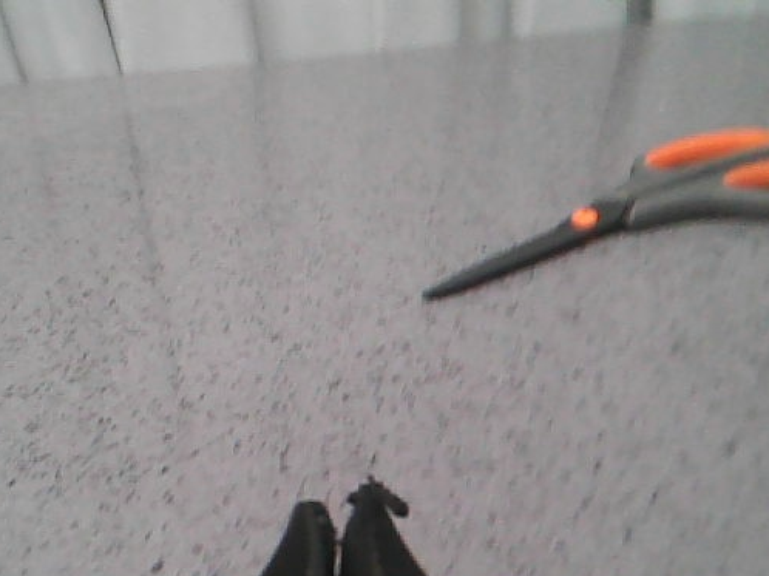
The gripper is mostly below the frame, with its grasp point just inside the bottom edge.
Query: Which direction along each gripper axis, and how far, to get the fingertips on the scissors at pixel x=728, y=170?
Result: 172 mm to the right, 24 mm up and 238 mm forward
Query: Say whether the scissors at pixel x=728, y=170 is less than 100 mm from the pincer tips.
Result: No
